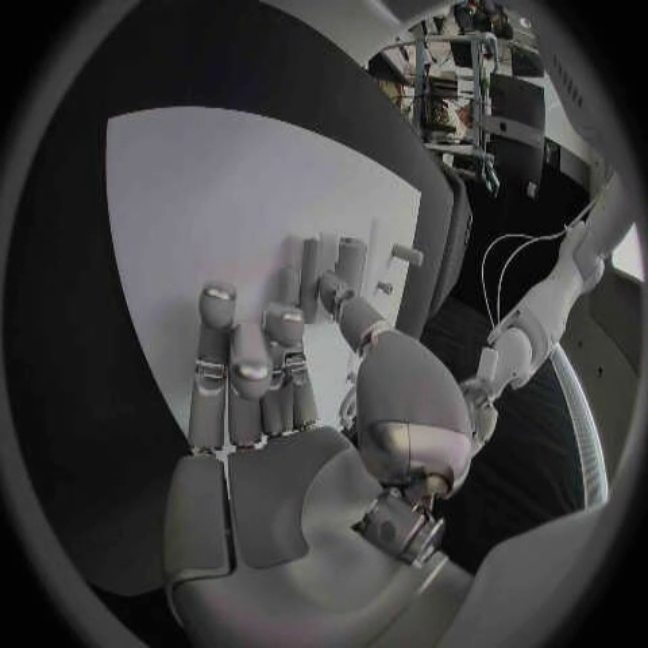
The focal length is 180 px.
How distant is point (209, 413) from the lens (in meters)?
0.08

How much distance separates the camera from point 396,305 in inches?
13.22

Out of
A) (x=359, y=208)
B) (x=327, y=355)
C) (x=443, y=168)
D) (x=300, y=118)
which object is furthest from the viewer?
(x=443, y=168)

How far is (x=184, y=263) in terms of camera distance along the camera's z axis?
0.09 metres

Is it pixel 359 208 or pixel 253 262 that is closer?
pixel 253 262

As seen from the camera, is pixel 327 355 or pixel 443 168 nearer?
pixel 327 355

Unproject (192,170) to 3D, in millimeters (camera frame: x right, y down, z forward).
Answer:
(-68, -66, 71)

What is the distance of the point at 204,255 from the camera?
9.4 centimetres

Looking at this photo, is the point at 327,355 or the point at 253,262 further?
the point at 327,355

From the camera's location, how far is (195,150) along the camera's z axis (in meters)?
0.07

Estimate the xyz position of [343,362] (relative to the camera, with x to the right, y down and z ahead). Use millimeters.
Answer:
(36, 45, 253)

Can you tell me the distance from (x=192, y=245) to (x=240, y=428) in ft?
0.28

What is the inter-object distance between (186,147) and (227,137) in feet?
0.08

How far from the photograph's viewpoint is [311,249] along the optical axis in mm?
133

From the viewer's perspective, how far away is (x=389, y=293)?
228 millimetres

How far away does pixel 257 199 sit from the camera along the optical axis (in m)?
0.10

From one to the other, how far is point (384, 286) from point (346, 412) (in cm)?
18.4

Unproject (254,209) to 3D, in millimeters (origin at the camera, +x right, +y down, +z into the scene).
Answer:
(-41, -58, 105)

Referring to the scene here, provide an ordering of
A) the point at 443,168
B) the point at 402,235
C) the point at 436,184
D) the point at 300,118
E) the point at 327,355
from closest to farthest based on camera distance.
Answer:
the point at 300,118 → the point at 327,355 → the point at 402,235 → the point at 436,184 → the point at 443,168

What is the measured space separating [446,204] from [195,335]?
64.0cm

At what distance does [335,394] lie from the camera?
27.1 cm

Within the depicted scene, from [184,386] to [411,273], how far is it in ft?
1.32

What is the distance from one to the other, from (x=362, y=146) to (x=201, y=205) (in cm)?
15.6
